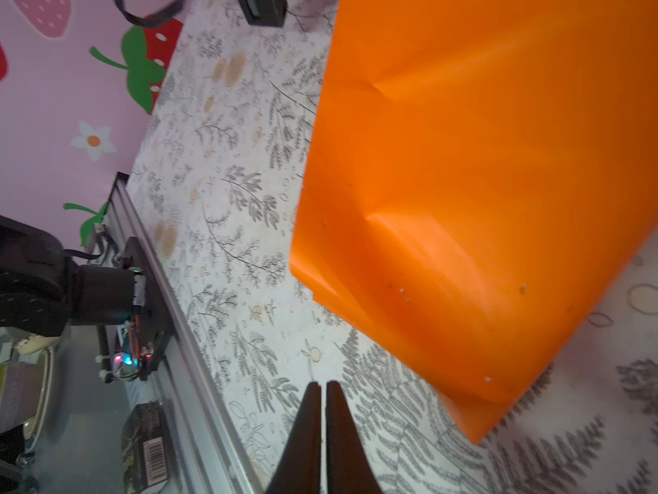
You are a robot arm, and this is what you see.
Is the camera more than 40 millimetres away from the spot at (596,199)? yes
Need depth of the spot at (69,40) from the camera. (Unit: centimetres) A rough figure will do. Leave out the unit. 41
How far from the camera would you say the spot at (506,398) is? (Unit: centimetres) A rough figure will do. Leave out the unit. 9
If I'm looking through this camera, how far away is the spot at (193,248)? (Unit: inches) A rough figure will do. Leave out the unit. 12
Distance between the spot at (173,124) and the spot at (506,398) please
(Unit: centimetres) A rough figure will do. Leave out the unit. 47
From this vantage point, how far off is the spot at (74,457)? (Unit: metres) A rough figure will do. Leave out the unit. 0.41
